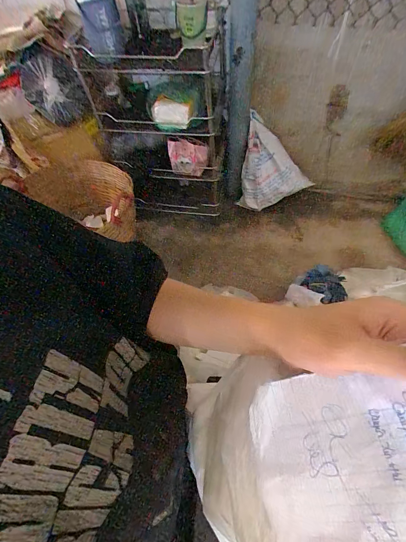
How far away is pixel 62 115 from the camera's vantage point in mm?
1348

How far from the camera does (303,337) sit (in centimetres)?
20.7

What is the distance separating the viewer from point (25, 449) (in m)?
0.200

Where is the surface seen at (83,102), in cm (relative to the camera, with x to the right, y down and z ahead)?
(-54.0, -76.3, 131.8)

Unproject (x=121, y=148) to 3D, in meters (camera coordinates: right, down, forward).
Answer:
(-0.430, -0.643, 1.531)

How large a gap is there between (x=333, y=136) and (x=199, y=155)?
802 mm

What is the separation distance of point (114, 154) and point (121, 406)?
1.512 metres

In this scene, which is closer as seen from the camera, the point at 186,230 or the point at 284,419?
the point at 284,419

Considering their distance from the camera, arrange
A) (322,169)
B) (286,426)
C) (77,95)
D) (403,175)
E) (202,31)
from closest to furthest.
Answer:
(286,426) → (202,31) → (77,95) → (403,175) → (322,169)

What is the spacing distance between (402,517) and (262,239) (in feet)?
6.254

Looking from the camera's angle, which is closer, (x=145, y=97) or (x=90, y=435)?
(x=90, y=435)

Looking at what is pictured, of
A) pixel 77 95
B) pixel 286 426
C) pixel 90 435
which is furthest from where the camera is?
pixel 77 95

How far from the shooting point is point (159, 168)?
62.65 inches

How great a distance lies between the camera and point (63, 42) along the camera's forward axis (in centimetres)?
121.4

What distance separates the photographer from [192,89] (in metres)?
1.264

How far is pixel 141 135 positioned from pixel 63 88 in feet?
1.218

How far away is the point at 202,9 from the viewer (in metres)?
1.074

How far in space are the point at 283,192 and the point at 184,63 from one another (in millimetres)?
1006

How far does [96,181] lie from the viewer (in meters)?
1.612

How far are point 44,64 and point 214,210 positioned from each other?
1.085m

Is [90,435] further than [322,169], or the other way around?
[322,169]

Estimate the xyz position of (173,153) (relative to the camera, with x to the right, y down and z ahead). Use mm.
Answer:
(-148, -592, 1466)

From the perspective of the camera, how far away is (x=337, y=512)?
0.593ft
